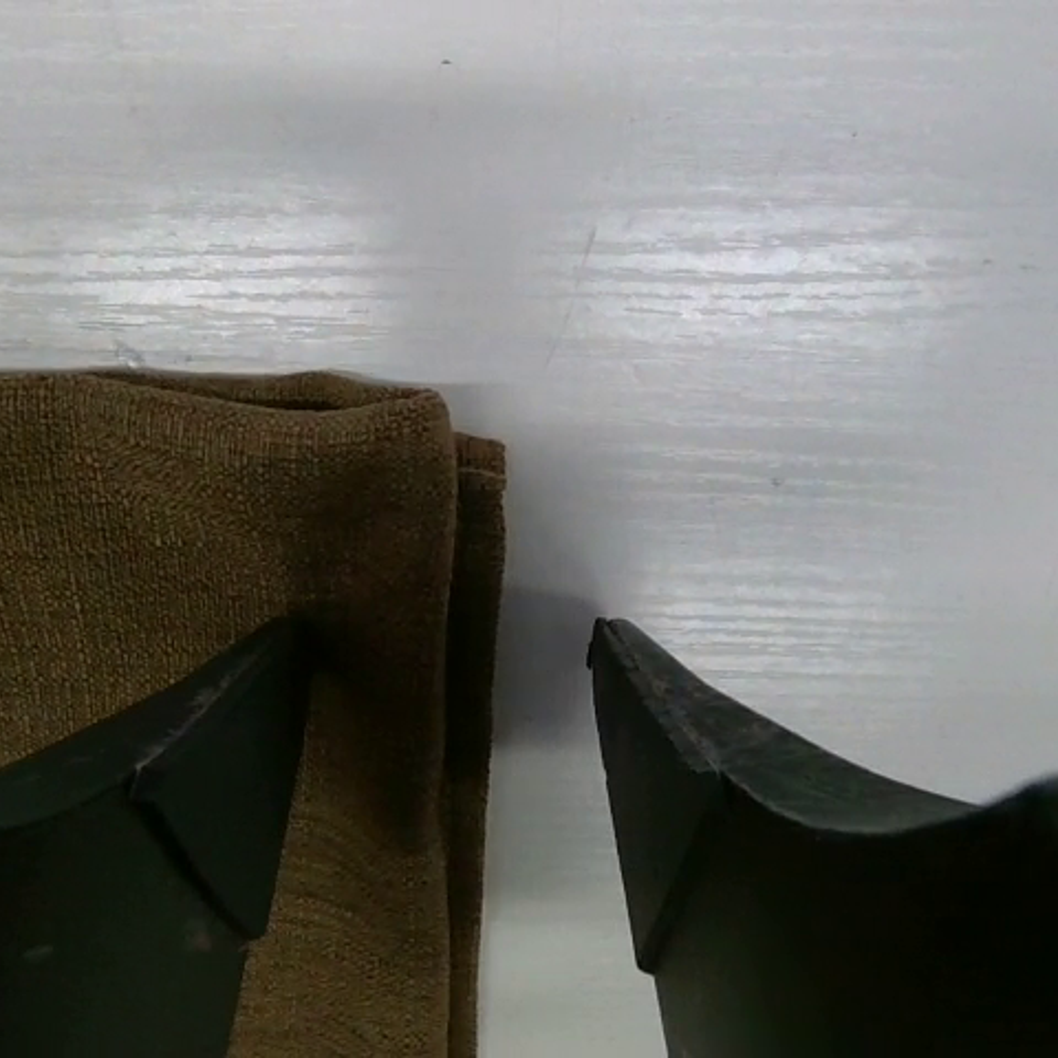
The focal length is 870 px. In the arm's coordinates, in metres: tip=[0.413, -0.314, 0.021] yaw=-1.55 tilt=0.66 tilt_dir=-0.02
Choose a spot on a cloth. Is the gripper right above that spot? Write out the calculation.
Cloth: at (7, 552)
Spot straight below the gripper: (448, 635)
Offset right in the image ≈ -0.069 m
Offset up in the image ≈ 0.018 m
Image right, in the arm's axes = (cos(yaw), sin(yaw)) = (cos(-1.55), sin(-1.55)) = (0.021, -1.000)
Image up, in the arm's axes = (-sin(yaw), cos(yaw)) = (1.000, 0.021)
Move = offset right × image right + offset up × image up = -0.069 × (0.021, -1.000) + 0.018 × (1.000, 0.021) = (0.017, 0.069) m
New position = tip + move = (0.413, -0.314) + (0.017, 0.069) = (0.430, -0.245) m
Distance to move = √(0.017² + 0.069²) = 0.071 m
Lined up (within 0.02 m)? 0.071 ≥ 0.02, so no
